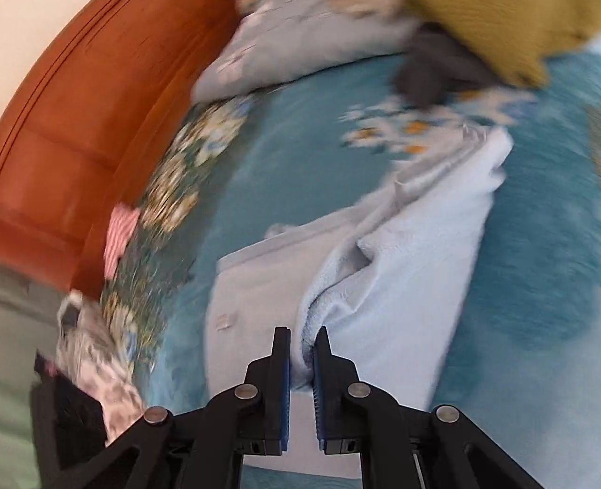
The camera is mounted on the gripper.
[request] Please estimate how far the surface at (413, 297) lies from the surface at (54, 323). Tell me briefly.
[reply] Roughly 105.7 cm in a straight line.
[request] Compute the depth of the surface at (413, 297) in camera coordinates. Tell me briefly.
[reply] Somewhere near 15.9 cm.
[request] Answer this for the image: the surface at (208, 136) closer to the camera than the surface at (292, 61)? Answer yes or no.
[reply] No
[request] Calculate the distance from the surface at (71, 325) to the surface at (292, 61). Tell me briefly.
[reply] Just about 81.1 cm.
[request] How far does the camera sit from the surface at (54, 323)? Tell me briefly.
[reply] Its depth is about 68.4 cm.
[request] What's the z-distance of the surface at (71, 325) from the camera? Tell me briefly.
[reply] The camera is 58.0 cm from the surface at (71, 325).
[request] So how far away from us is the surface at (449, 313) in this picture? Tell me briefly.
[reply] It's about 16.5 cm away.
